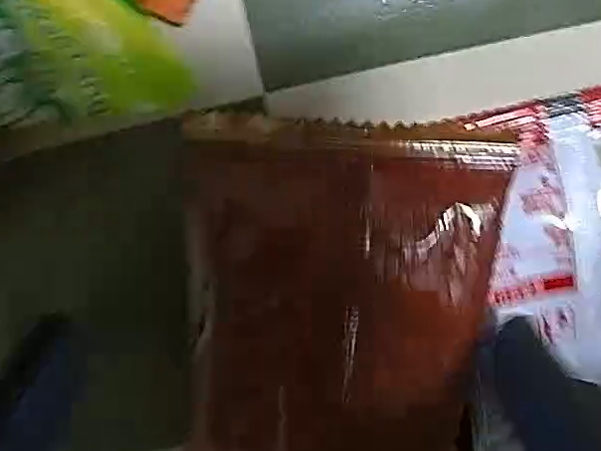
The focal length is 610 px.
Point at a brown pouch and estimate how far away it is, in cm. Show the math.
Position in the image: (329, 306)
Edge pixels: (192, 307), (487, 307)
Size in the image = 487 - 192 = 295 px
Physical size: about 5.5 cm
Depth = focal length * physical size / size in the image = 610 * 5.5 / 295 = 11.4 cm
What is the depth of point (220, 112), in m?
0.111
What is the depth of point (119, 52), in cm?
10.4
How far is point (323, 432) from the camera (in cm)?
11.1
